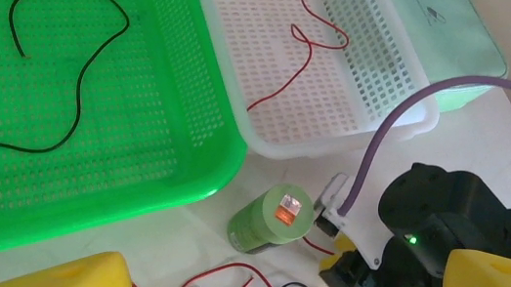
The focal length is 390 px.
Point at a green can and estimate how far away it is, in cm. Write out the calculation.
Location: (277, 219)
Edges: (255, 199), (286, 243)
Size in pixels = sqrt((286 - 255)^2 + (243 - 199)^2) = 54 px
Physical size ≈ 4.6 cm
Depth = focal length * physical size / size in pixels = 390 * 4.6 / 54 = 33.2 cm
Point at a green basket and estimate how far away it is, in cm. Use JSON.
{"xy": [156, 143], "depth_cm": 41.6}
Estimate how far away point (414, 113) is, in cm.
48.0
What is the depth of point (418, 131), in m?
0.444
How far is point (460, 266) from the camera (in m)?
0.086
